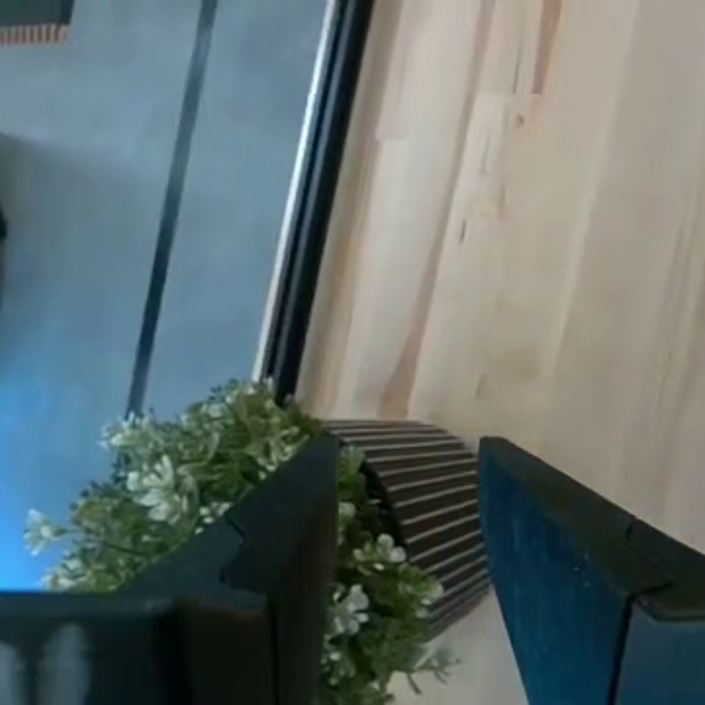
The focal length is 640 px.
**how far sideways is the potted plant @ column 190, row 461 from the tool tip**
left 74 millimetres

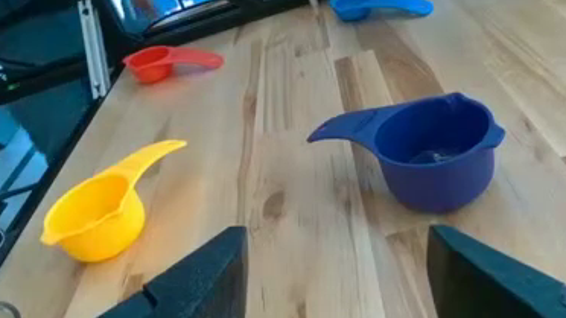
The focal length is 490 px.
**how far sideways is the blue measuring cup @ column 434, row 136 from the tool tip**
right 85 millimetres

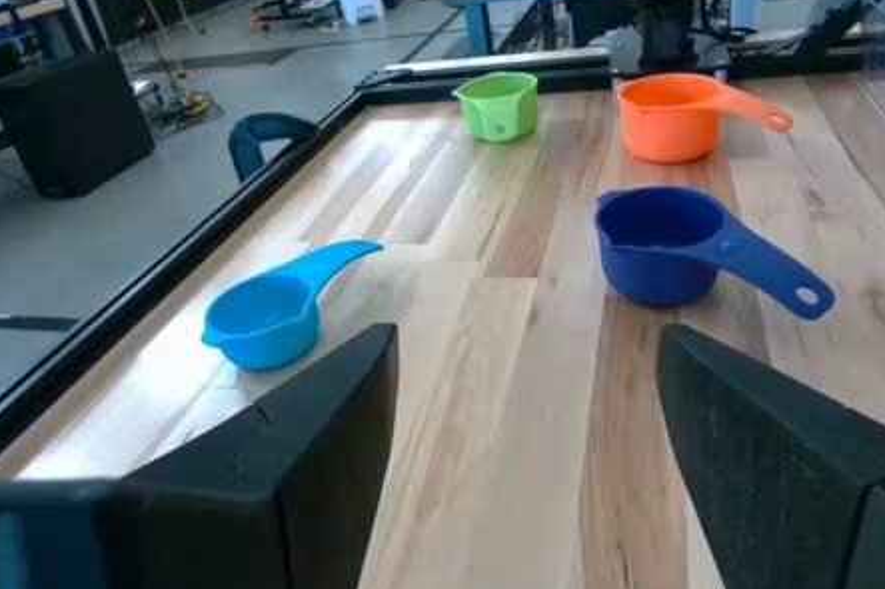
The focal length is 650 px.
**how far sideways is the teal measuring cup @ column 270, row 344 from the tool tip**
left 130 millimetres

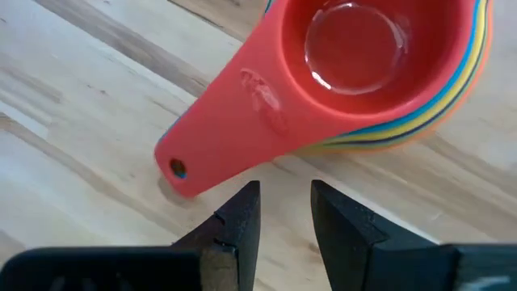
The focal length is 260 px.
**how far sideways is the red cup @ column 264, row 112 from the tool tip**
left 10 millimetres

